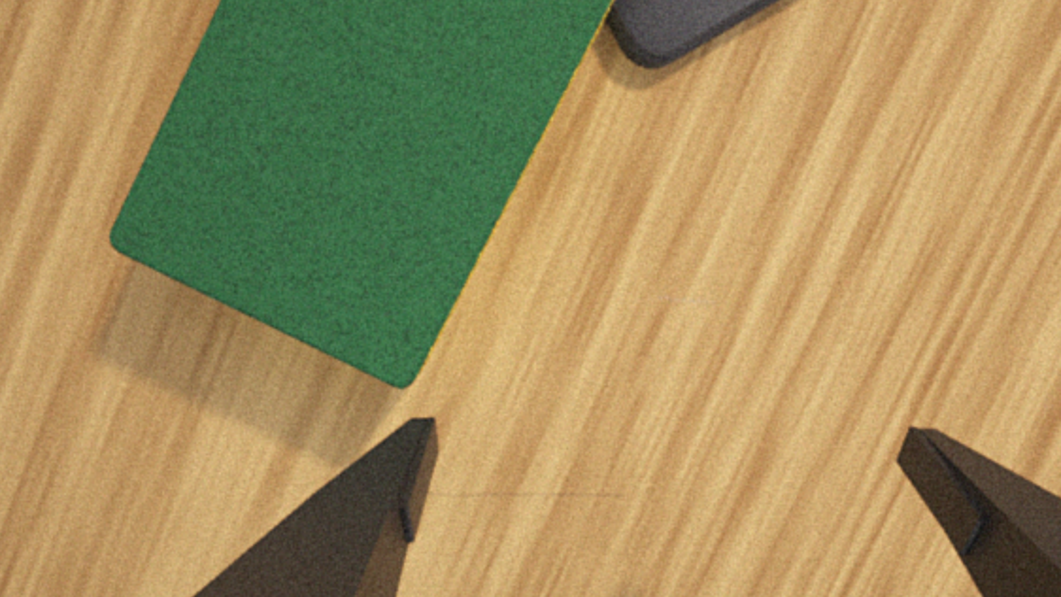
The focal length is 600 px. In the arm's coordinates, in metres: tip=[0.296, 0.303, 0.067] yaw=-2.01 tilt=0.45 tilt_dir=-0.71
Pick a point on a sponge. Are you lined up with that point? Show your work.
Sponge: pixel (367, 116)
Spot straight below the gripper: (608, 387)
Gap right in the picture: about -0.063 m
Gap up in the picture: about 0.066 m
Picture right, in the arm's axes = (cos(yaw), sin(yaw)) = (cos(-2.01), sin(-2.01)) = (-0.425, -0.905)
Picture up, in the arm's axes = (-sin(yaw), cos(yaw)) = (0.905, -0.425)
Move = gap right * picture right + gap up * picture up = -0.063 * (-0.425, -0.905) + 0.066 * (0.905, -0.425) = (0.087, 0.029) m
Goal = tip + move = (0.296, 0.303) + (0.087, 0.029) = (0.383, 0.332) m
Length of the move = sqrt(0.087^2 + 0.029^2) = 0.092 m
Lined up (within 0.02 m)? 0.092 >= 0.02, so no
